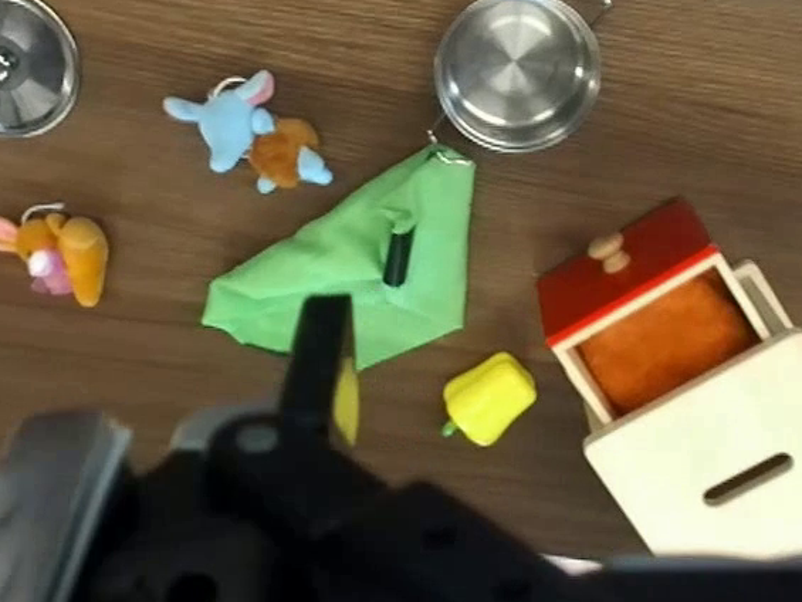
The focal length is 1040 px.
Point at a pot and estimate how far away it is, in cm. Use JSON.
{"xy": [517, 71], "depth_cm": 65.4}
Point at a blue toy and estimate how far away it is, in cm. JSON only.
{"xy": [227, 121], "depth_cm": 64.3}
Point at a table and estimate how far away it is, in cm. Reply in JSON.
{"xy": [721, 114], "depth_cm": 66.6}
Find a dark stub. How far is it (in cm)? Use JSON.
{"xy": [398, 259], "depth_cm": 66.1}
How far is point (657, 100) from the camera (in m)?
0.663
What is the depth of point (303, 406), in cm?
12.1
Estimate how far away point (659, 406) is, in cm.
60.6
